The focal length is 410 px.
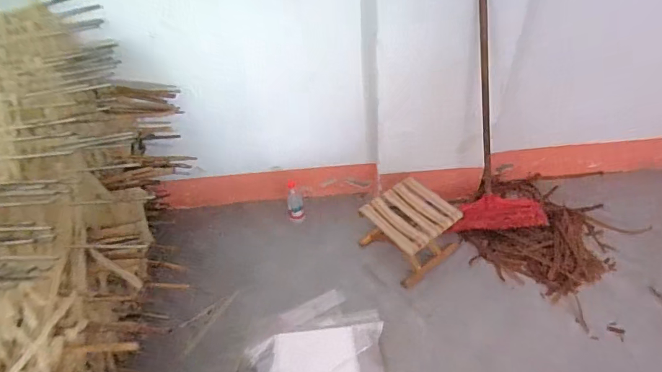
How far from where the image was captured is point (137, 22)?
126.9 centimetres

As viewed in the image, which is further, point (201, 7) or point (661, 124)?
point (661, 124)

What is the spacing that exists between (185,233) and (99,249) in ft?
1.74

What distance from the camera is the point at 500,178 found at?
1807mm

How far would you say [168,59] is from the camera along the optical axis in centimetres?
135.2

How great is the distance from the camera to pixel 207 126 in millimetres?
1514

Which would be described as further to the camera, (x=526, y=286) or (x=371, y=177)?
(x=371, y=177)

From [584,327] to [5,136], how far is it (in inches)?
70.05

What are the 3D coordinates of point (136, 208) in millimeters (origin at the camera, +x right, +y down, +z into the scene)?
(-615, 70, 1287)

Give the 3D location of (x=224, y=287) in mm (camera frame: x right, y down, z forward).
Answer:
(-419, 397, 1592)

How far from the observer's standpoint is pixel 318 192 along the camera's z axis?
1739mm

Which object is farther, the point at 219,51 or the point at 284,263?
the point at 284,263

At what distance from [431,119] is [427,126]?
30 millimetres

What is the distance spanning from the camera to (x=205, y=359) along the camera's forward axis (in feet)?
4.46

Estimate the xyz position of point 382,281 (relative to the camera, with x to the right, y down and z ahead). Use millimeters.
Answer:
(195, 364, 1554)

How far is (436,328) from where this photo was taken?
138.1cm

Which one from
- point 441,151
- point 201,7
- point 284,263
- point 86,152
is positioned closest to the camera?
point 86,152

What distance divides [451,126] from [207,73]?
0.88 m

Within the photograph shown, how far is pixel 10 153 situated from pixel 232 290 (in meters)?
0.86

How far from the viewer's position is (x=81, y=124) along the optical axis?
1.16m

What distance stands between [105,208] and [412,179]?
41.49 inches

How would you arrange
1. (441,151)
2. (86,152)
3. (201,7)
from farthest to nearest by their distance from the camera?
(441,151) > (201,7) > (86,152)

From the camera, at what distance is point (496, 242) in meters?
1.54
